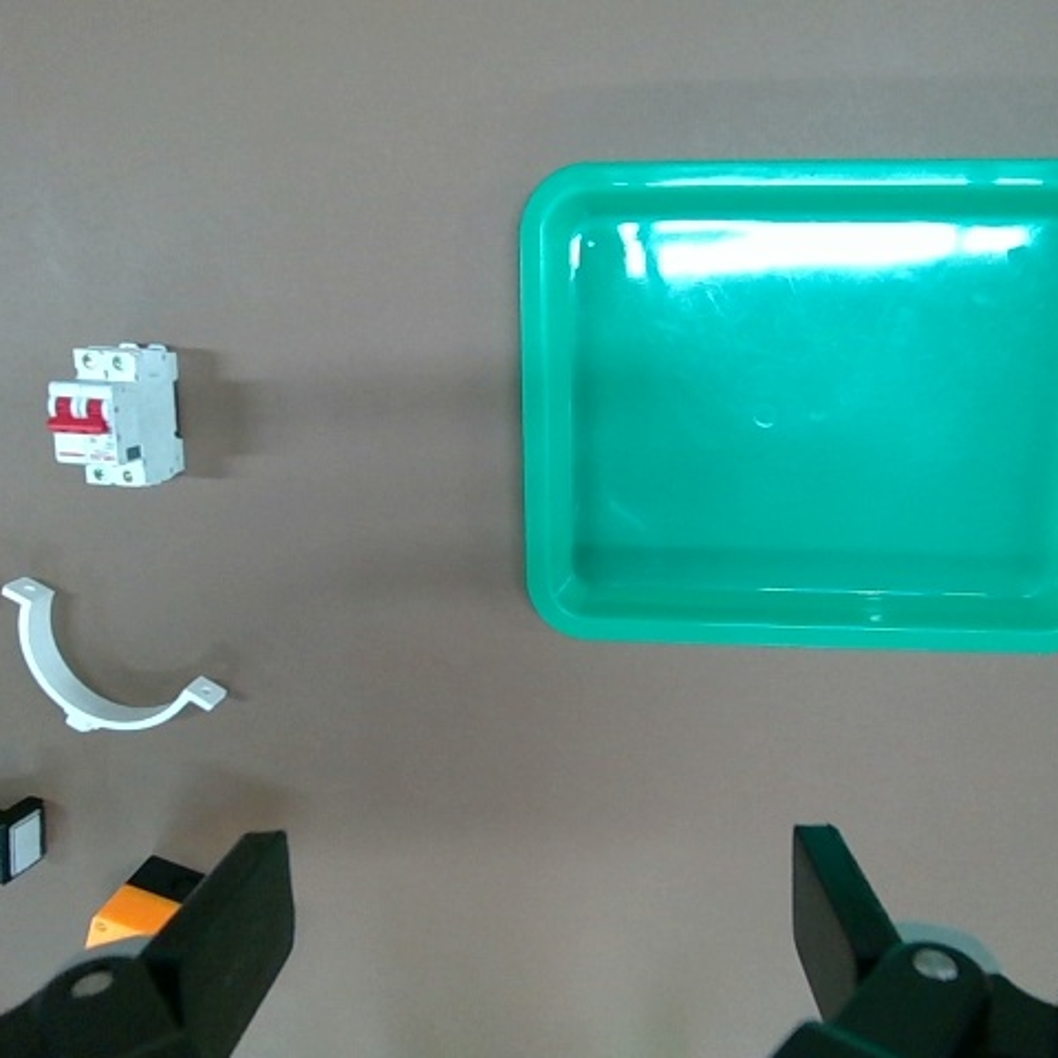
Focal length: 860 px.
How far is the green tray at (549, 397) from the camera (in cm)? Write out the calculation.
True span ≈ 26.2 cm
Edge pixels: (848, 164), (848, 646)
Span in the image = 646 - 164 = 482 px
Depth = focal length × true span / span in the image = 860 × 26.2 / 482 = 46.7 cm
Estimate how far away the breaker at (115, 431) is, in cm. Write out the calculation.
True span ≈ 7.9 cm
Edge pixels: (115, 347), (115, 486)
Span in the image = 486 - 347 = 139 px
Depth = focal length × true span / span in the image = 860 × 7.9 / 139 = 48.9 cm
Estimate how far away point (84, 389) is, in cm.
45.5
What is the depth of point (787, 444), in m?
0.49
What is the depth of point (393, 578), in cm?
53.6
